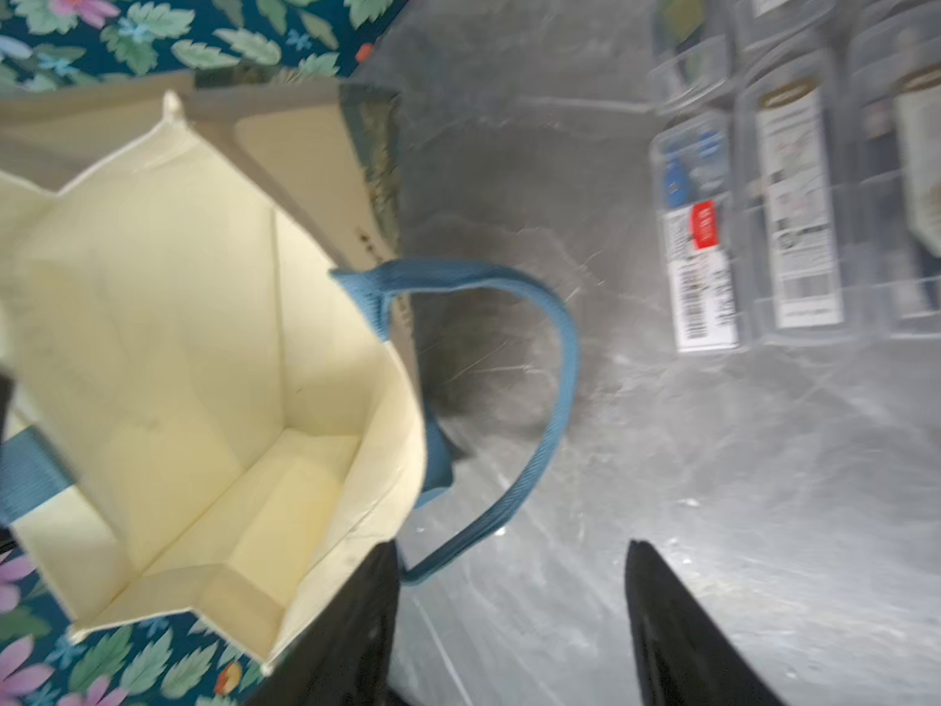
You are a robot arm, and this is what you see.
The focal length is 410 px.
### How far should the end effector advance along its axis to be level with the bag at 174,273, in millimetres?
about 195 millimetres

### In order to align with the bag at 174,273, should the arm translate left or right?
left

